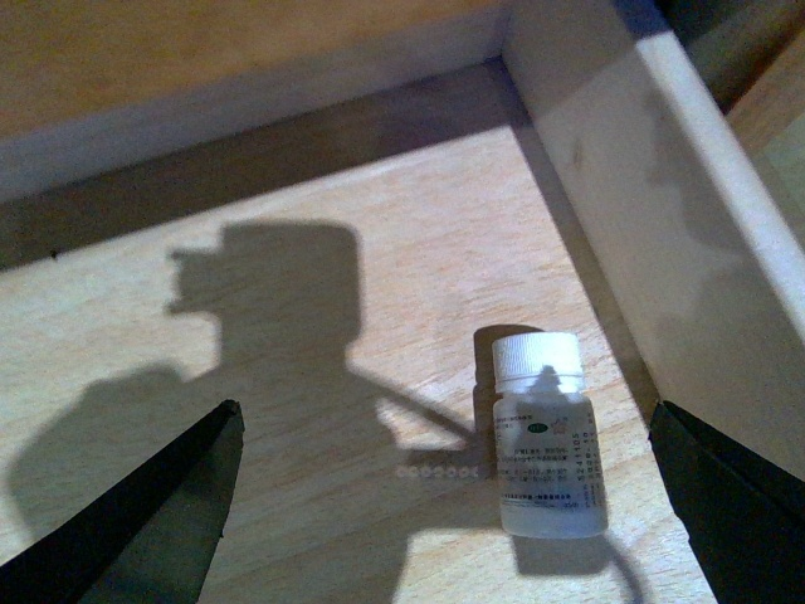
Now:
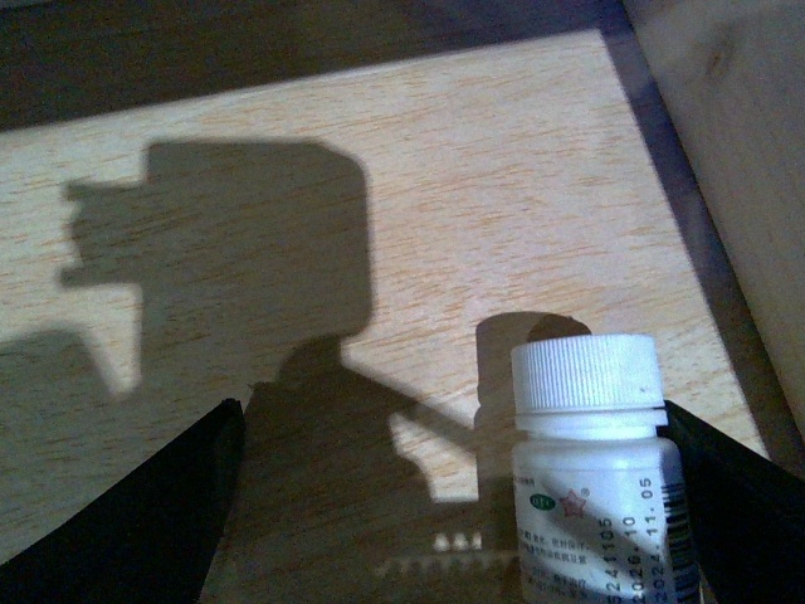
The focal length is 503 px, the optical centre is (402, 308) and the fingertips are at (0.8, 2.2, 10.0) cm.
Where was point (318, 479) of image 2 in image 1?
[340, 439]
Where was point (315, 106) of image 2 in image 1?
[326, 203]
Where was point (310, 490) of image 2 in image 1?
[334, 446]
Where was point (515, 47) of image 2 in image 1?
[455, 149]
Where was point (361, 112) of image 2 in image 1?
[356, 204]
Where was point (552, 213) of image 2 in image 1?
[485, 259]
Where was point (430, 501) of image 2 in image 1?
[410, 449]
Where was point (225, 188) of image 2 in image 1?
[273, 260]
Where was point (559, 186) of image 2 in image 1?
[488, 242]
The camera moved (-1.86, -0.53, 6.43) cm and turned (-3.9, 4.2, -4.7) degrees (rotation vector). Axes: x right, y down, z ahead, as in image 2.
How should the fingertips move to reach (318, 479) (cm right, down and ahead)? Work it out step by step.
Match in image 1: (340, 439)
Lens distortion: small
With the camera's turn undone = (340, 439) rotated by (3.9, -4.2, 4.7) degrees = (294, 397)
Shift in y = 397 - 479 = -82 px
Pixels from centre = 397 - 308 = 89 px
Depth = (focal length * move down - pixels from centre * move ahead) / shift = (503 * (-0.53) - 89 * 6.43) / (-82) = (-266.59 - 572.27) / (-82) = -838.86 / (-82) = 10.2 cm
Right of the camera = (x - centre x) * depth / focal length = (318 - 402) * 10.2 / 503 = -1.7 cm
Down from the camera = (y - centre y) * depth / focal length = (479 - 308) * 10.2 / 503 = 3.5 cm
Offset = (right, down, depth) - fingertips = (-1.7, 3.5, 10.2) - (0.8, 2.2, 10.0) = (-2.5, 1.3, 0.2) cm
If I closed now, would that point be between the fingertips? maybe
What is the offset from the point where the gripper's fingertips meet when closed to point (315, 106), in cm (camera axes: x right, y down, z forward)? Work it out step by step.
Match in image 1: (326, 203)
Lens distortion: small
With the camera's turn undone = (326, 203) rotated by (3.9, -4.2, 4.7) degrees = (297, 157)
Shift in y = 157 - 106 = 51 px
Pixels from centre = 157 - 308 = -151 px
Depth = (focal length * move down - pixels from centre * move ahead) / shift = (503 * (-0.53) - (-151) * 6.43) / 51 = (-266.59 - (-970.93)) / 51 = 704.34 / 51 = 13.8 cm
Right of the camera = (x - centre x) * depth / focal length = (315 - 402) * 13.8 / 503 = -2.4 cm
Down from the camera = (y - centre y) * depth / focal length = (106 - 308) * 13.8 / 503 = -5.5 cm
Offset = (right, down, depth) - fingertips = (-2.4, -5.5, 13.8) - (0.8, 2.2, 10.0) = (-3.2, -7.7, 3.8) cm
If I closed now, would that point be between the fingertips? no
